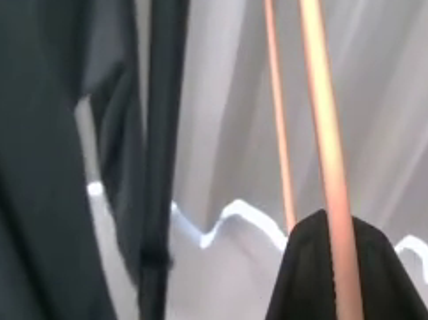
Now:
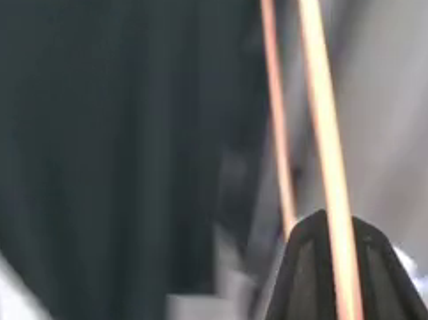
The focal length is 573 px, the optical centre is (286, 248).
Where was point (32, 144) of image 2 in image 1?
out of view
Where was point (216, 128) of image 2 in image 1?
[59, 176]
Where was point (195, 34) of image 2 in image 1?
out of view
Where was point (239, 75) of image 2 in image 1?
[76, 108]
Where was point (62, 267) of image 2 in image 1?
out of view
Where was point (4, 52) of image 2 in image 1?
out of view
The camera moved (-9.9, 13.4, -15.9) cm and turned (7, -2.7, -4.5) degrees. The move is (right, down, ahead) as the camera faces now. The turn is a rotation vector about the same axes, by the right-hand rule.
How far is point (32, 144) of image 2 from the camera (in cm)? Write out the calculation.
Same point in image 1: out of view, so can't triangulate
Estimated depth ≈ 55.1 cm
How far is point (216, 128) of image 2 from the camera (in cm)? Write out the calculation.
Same point in image 1: (59, 176)
Lens distortion: small
Without the rotation = (59, 176) rotated by (-7, 2.7, 4.5) degrees = (95, 231)
Disparity in x = 95 − 216 = -121 px
Pixels from centre = 95 − 286 = -191 px
Depth = (focal length × move right − pixels from centre × move ahead) / disparity = (573 × (-9.9) − (-191) × (-15.9)) / (-121) = (-5672.7 − 3036.9) / (-121) = -8709.6 / (-121) = 72.0 cm
